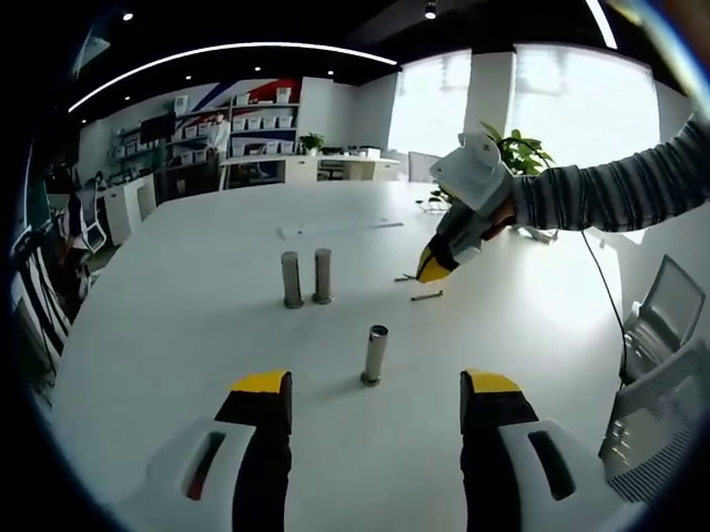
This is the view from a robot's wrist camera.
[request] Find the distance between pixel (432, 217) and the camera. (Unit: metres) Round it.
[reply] Somewhere near 0.67 metres.
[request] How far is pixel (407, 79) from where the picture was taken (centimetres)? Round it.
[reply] I'd say 324 centimetres.
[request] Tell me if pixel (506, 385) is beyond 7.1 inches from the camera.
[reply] No.
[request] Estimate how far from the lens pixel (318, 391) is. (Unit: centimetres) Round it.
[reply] Pixel (318, 391) sits about 18 centimetres away.
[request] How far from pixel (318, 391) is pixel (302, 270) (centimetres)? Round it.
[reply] Roughly 20 centimetres.
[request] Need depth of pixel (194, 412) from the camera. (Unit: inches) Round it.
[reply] 5 inches from the camera.
